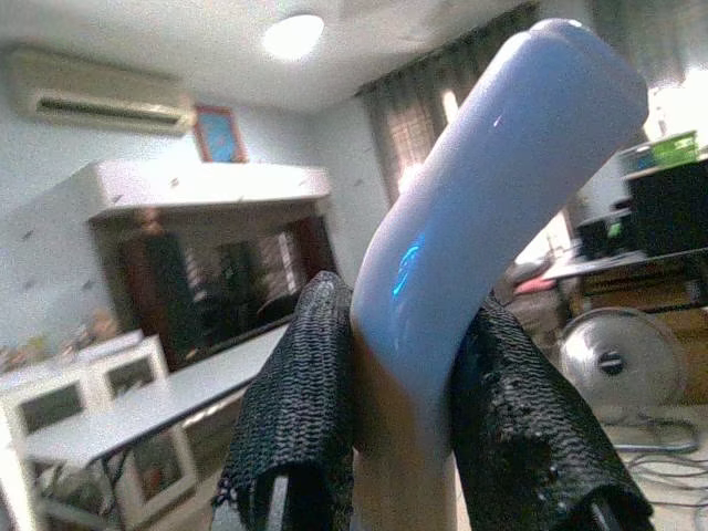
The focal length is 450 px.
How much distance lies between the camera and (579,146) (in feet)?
0.225

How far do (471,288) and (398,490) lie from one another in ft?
0.134

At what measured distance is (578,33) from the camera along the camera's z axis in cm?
6.9

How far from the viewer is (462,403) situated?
0.069 metres

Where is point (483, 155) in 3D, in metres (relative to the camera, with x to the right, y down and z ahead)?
(0.020, -0.016, 0.069)

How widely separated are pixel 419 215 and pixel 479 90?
0.076 feet

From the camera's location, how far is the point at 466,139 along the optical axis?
71 millimetres

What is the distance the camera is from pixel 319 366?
6.5 cm

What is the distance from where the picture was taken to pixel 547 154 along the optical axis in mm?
68

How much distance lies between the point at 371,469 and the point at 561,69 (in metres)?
0.074

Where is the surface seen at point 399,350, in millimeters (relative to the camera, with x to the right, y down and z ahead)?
(7, 14, 72)

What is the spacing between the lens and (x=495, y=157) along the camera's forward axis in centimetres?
6.8

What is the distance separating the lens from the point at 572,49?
0.066 metres

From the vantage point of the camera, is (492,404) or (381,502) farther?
(381,502)

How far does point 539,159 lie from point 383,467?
0.192 feet

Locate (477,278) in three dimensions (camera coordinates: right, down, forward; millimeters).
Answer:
(19, 3, 70)

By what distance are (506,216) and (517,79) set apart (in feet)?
0.068

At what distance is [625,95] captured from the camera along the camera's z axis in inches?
2.65

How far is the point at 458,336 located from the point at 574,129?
0.036 metres
